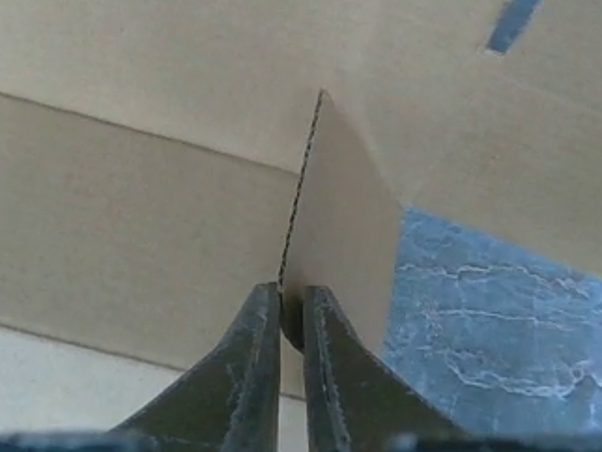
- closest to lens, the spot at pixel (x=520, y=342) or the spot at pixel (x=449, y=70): the spot at pixel (x=449, y=70)
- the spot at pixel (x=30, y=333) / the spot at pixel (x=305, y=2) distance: 4.0 inches
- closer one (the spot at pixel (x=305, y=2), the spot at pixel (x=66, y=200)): the spot at pixel (x=305, y=2)
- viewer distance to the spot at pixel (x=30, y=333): 7.0 inches
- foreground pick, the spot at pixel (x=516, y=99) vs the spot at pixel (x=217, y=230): the spot at pixel (x=516, y=99)
